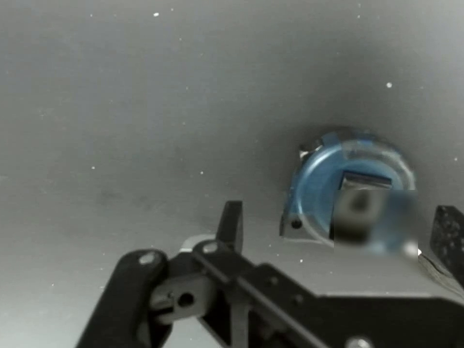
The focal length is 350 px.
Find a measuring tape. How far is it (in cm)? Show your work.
Pixel: (317, 194)
Edges: (347, 245), (366, 131)
Size in the image = sqrt((366 - 347)^2 + (245 - 131)^2) = 116 px
True size ≈ 5.9 cm
Depth = focal length * true size / size in the image = 350 * 5.9 / 116 = 17.8 cm
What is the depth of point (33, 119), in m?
0.202
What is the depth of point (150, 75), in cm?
18.6
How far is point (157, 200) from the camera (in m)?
0.213
